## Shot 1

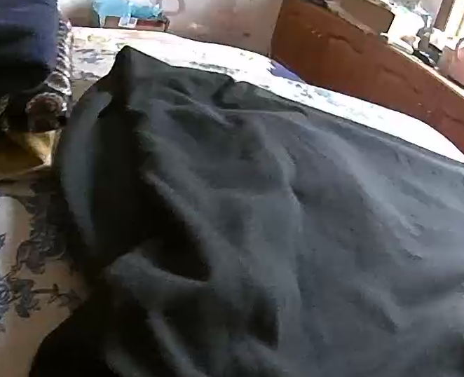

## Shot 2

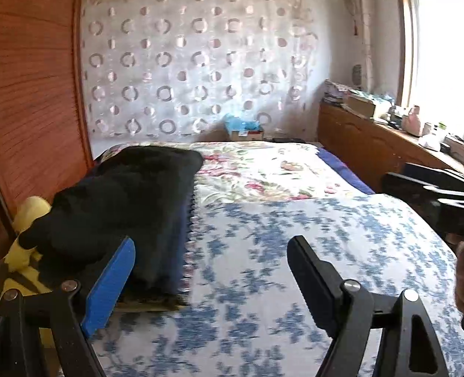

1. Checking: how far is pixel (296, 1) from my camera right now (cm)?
155.8
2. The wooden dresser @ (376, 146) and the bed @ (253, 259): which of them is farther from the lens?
wooden dresser
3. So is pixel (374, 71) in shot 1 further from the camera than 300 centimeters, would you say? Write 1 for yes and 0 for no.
0
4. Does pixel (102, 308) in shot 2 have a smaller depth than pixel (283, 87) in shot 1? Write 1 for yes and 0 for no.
1
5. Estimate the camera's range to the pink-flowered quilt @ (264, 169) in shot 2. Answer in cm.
117.0
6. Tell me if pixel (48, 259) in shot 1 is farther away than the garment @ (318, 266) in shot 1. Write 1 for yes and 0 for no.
0
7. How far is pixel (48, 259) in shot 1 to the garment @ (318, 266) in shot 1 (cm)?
11.2
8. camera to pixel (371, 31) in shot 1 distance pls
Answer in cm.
182.1
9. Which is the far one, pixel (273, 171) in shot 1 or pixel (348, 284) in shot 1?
pixel (273, 171) in shot 1
